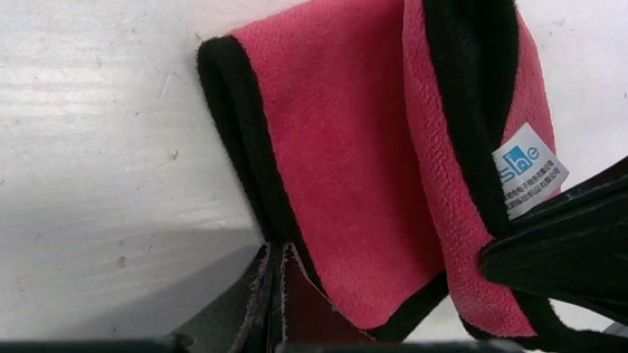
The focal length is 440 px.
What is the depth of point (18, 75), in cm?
11.6
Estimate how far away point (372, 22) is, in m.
0.158
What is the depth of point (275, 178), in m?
0.147
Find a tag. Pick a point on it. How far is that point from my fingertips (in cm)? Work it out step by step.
Where the fingertips would meet: at (279, 250), depth: about 14.8 cm
Tag: at (527, 169), depth: about 12.4 cm
Ahead = object depth - fingertip depth = 12.4 - 14.8 = -2.4 cm
Right of the fingertips: about 7.2 cm
Down from the fingertips: about -2.7 cm
Straight-line distance = sqrt(ahead^2 + right^2 + down^2) = sqrt((-2.4)^2 + 7.2^2 + (-2.7)^2) = 8.1 cm
